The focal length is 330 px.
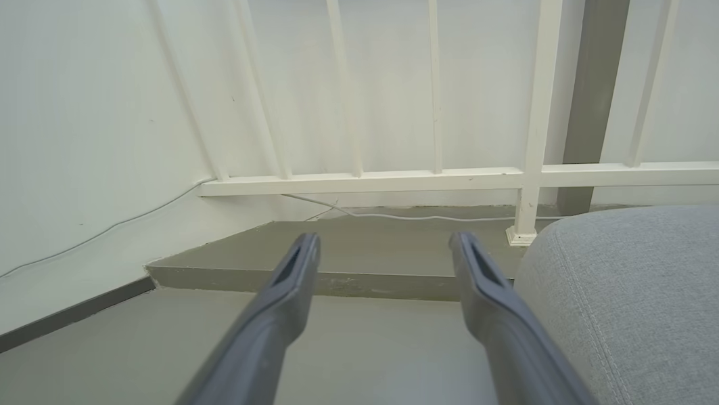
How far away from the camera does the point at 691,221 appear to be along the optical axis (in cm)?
33.1

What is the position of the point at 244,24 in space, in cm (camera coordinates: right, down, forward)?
(-24.5, -37.9, 71.5)

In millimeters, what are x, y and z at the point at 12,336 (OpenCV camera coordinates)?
(-887, 340, 807)

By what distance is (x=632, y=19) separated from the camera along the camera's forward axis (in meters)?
0.700

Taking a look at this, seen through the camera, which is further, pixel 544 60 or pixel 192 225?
pixel 192 225

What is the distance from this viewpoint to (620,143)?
81.5 centimetres

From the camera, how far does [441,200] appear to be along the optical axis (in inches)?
40.40

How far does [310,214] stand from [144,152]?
488mm

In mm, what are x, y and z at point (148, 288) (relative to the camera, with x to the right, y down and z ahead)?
(-613, 251, 957)

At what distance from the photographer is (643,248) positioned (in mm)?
318

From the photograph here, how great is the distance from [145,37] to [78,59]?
0.145 m

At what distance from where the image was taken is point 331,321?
750mm

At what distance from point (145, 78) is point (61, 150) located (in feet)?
0.824

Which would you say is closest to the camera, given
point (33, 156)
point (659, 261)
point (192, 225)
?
point (659, 261)

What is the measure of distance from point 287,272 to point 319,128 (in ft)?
3.230

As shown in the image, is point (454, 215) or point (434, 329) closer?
point (434, 329)

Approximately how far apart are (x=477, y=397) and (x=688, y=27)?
81.9 centimetres

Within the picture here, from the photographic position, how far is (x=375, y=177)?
0.802 metres

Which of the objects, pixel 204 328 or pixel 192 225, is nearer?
pixel 204 328

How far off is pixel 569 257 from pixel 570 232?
4.9 cm

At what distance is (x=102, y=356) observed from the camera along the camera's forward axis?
0.750 meters

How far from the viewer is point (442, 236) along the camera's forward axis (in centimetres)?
86.5

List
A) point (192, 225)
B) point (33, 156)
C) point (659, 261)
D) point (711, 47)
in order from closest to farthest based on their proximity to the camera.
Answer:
point (659, 261) < point (711, 47) < point (33, 156) < point (192, 225)
